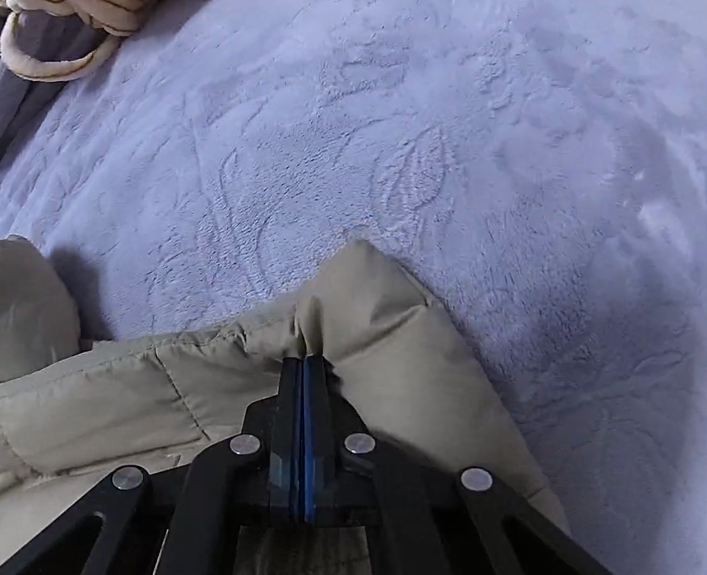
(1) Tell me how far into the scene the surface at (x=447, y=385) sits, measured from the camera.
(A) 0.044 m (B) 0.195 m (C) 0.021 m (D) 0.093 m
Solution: D
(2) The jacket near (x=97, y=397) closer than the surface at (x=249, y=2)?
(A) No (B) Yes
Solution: B
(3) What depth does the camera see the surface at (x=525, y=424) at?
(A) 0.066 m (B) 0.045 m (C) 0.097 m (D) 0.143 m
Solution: C
